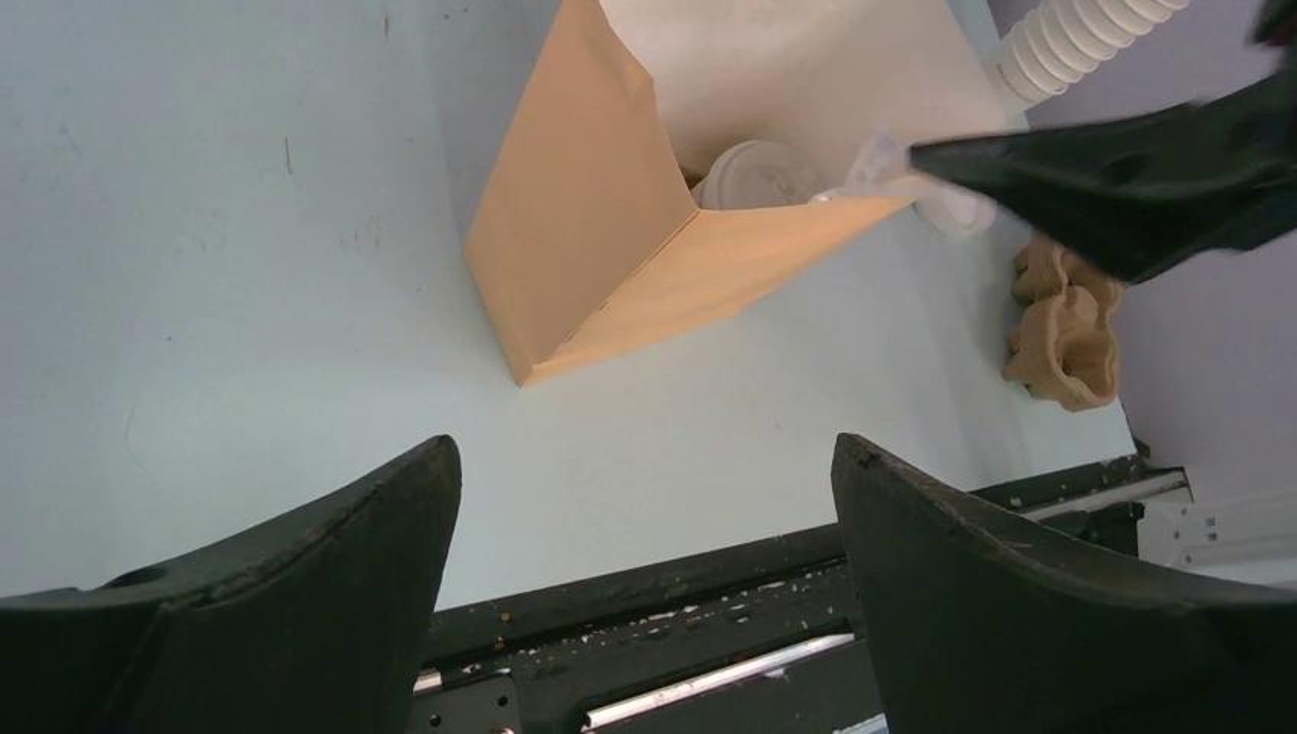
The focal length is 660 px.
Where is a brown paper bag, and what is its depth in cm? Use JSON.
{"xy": [609, 268], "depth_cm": 30.6}
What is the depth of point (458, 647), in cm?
41.5
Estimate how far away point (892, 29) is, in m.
0.372
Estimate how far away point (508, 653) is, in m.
0.427
